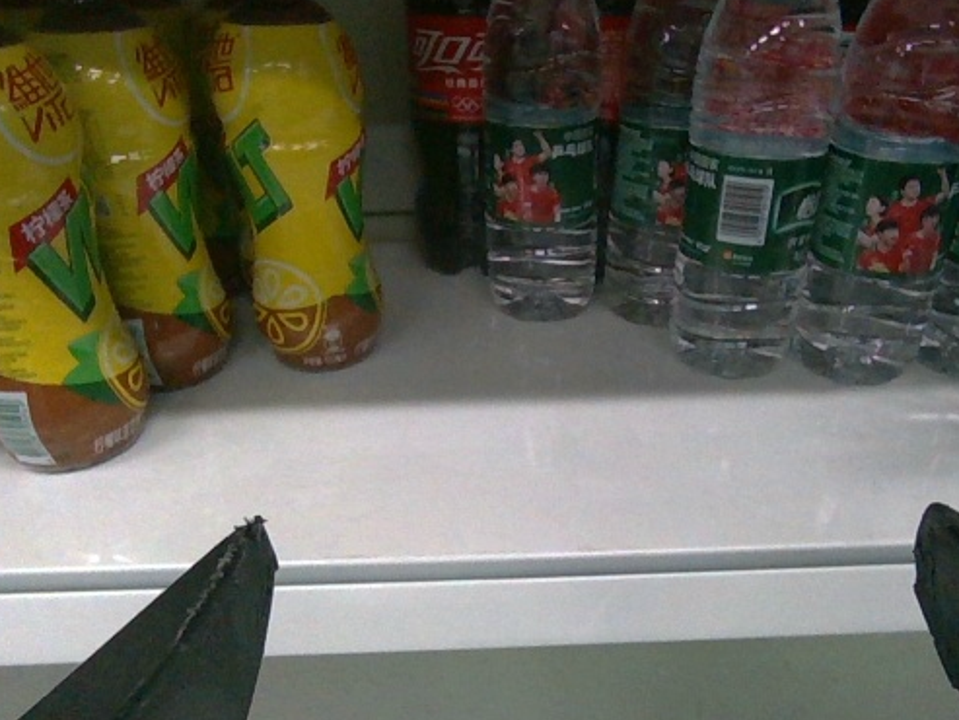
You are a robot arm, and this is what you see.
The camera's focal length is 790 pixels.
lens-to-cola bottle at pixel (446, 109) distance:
45.7 centimetres.
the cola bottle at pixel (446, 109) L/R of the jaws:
Left.
